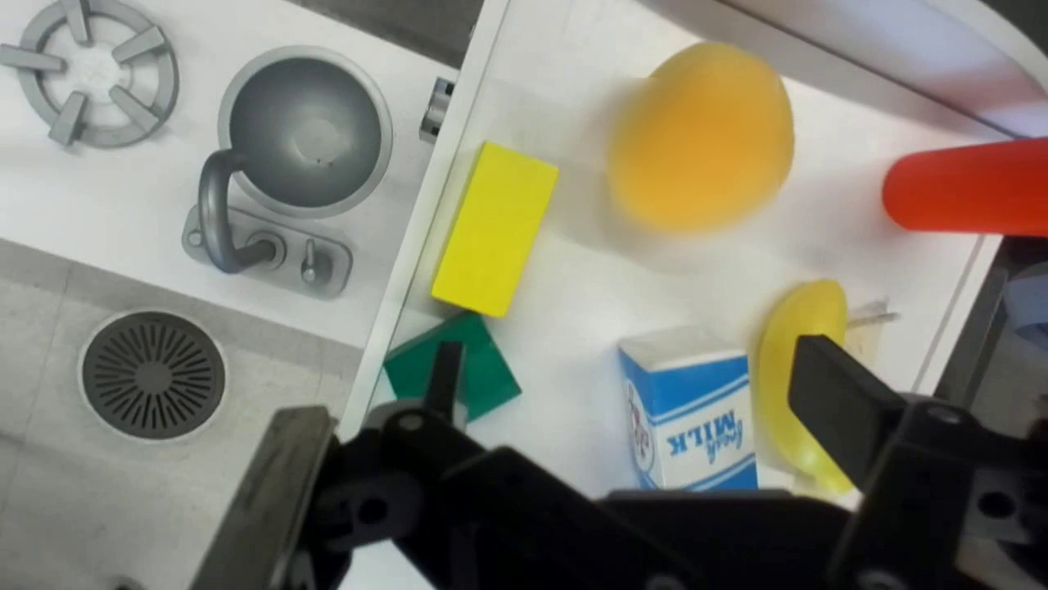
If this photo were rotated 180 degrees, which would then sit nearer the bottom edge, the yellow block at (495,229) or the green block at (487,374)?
The yellow block

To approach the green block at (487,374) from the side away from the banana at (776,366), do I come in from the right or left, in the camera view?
Left

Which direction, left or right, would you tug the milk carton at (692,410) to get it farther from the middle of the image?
Right

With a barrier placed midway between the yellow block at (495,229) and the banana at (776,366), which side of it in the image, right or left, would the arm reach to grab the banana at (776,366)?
Right

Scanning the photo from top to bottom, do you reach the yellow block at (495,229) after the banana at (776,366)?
No

